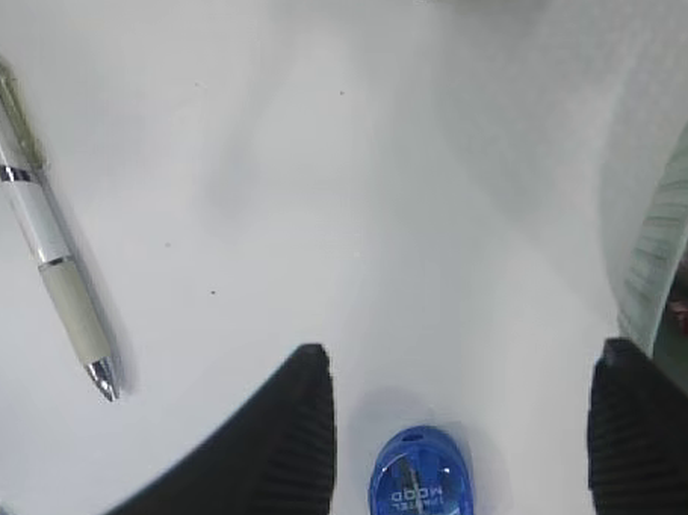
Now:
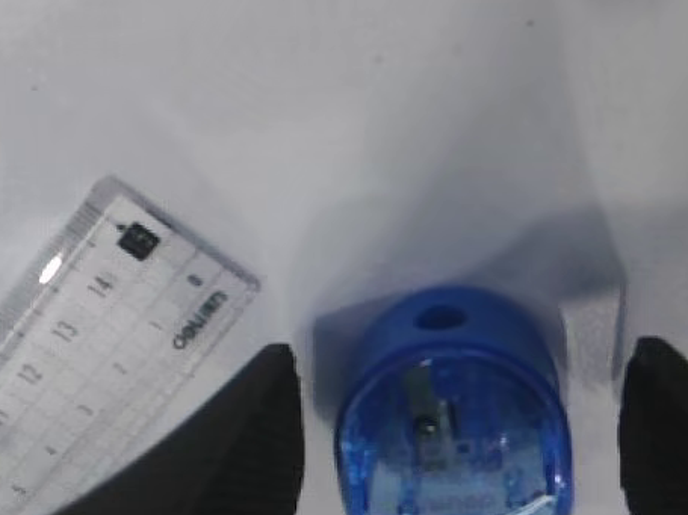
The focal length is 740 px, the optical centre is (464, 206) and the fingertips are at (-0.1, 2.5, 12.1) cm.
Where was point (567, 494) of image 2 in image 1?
out of view
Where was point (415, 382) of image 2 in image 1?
[402, 466]
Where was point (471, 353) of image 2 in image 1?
[425, 448]
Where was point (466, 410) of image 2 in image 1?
[425, 478]
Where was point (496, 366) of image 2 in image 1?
[437, 454]
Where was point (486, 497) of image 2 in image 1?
out of view
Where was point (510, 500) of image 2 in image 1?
out of view
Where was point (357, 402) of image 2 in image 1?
[378, 478]
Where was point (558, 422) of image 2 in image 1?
[467, 482]
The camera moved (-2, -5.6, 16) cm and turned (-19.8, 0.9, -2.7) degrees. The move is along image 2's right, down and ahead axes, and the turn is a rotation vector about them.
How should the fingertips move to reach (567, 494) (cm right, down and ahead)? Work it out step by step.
In image 1: out of view, so can't triangulate
Estimated depth ≈ 12.0 cm
Right of the camera = (x − centre x) × depth / focal length = (567 − 464) × 12.0 / 740 = 1.7 cm
Down from the camera = (y − centre y) × depth / focal length = (494 − 206) × 12.0 / 740 = 4.7 cm
Offset = (right, down, depth) − fingertips = (1.7, 4.7, 12.0) − (-0.1, 2.5, 12.1) = (1.8, 2.2, -0.1) cm
Between the fingers? no
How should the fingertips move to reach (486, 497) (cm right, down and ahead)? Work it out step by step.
In image 1: out of view, so can't triangulate
Estimated depth ≈ 11.8 cm
Right of the camera = (x − centre x) × depth / focal length = (486 − 464) × 11.8 / 740 = 0.4 cm
Down from the camera = (y − centre y) × depth / focal length = (497 − 206) × 11.8 / 740 = 4.6 cm
Offset = (right, down, depth) − fingertips = (0.4, 4.6, 11.8) − (-0.1, 2.5, 12.1) = (0.5, 2.1, -0.3) cm
Between the fingers? maybe
